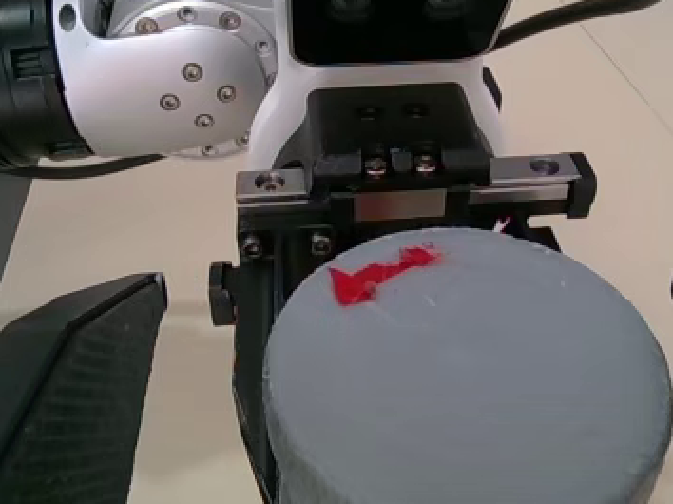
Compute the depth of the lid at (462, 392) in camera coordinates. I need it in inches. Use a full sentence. The camera is separated from the lid at (462, 392) by 3 in.
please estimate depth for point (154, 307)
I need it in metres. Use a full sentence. In this image, the depth of point (154, 307) is roughly 0.10 m.
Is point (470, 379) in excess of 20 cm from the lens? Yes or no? No.
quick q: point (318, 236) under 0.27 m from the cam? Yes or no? Yes.
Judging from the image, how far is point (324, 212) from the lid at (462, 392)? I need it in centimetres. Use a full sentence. Measured in 3D, the distance from point (324, 212) to the lid at (462, 392) is 8 cm.
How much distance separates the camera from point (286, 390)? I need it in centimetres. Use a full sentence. The distance between the lens and point (286, 390) is 9 cm.
